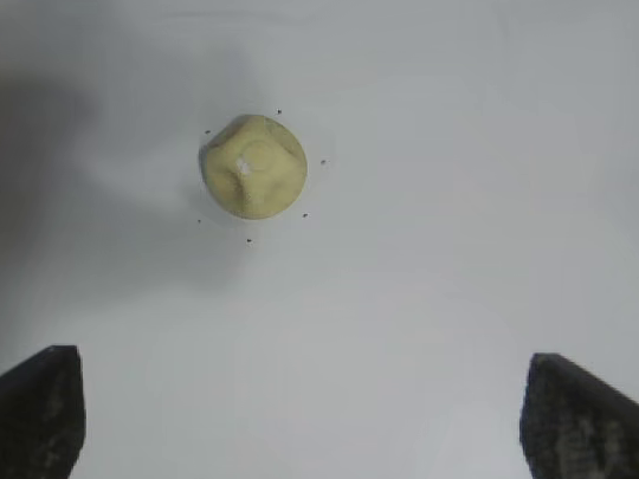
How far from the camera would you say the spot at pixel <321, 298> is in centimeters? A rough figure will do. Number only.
36
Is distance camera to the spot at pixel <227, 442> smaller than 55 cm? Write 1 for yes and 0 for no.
1
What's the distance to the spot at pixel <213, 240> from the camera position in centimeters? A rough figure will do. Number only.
36
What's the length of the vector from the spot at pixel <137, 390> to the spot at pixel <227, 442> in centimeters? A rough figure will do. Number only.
6
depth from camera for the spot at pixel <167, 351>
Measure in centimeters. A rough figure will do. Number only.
35
